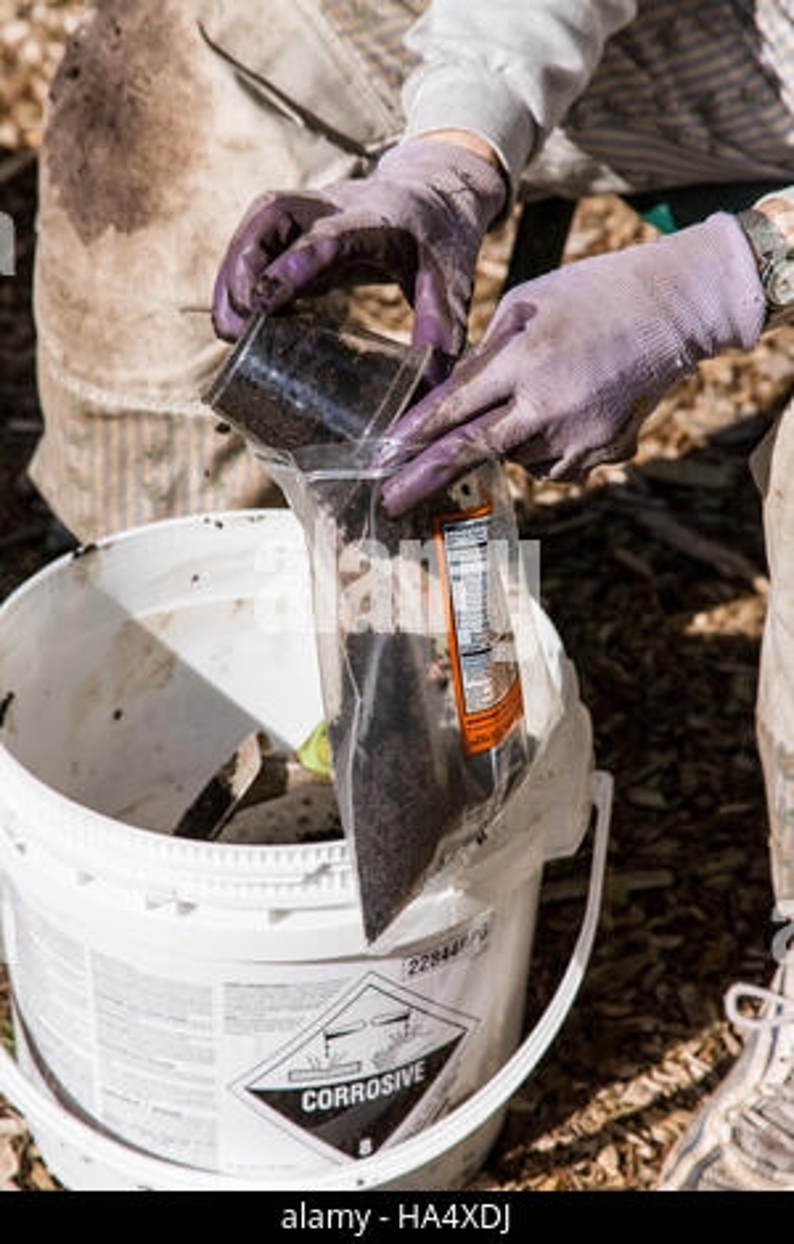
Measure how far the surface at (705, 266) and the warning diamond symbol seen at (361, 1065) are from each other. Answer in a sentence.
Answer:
The distance from the surface at (705, 266) to the warning diamond symbol seen at (361, 1065) is 397 mm.
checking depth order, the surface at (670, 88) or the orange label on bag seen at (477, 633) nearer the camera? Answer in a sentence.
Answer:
Measured from the camera, the closer of the surface at (670, 88) and the orange label on bag seen at (477, 633) is the orange label on bag seen at (477, 633).
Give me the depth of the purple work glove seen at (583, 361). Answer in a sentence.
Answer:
The purple work glove seen at (583, 361) has a depth from the camera of 1021 mm.
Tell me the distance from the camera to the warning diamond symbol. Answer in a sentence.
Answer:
The warning diamond symbol lies at roughly 1067 mm from the camera.
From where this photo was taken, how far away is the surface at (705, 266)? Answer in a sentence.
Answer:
The depth of the surface at (705, 266) is 1055 mm.
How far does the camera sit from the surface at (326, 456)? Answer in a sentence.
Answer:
The camera sees the surface at (326, 456) at a depth of 988 mm.
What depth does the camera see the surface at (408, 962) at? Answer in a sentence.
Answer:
The surface at (408, 962) sits 1042 mm from the camera.
